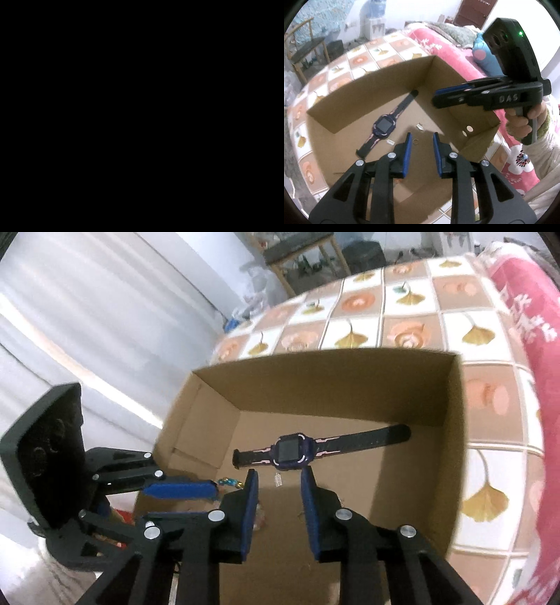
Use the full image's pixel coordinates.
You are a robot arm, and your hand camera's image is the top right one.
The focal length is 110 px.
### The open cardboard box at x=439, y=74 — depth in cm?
25.2 centimetres

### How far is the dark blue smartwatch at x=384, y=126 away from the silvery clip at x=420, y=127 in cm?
8.4 centimetres

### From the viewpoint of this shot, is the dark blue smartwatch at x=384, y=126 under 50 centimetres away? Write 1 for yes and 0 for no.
1

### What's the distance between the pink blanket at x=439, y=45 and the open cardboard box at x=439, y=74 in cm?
28.7 centimetres

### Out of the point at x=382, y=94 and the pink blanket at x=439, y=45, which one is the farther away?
the pink blanket at x=439, y=45

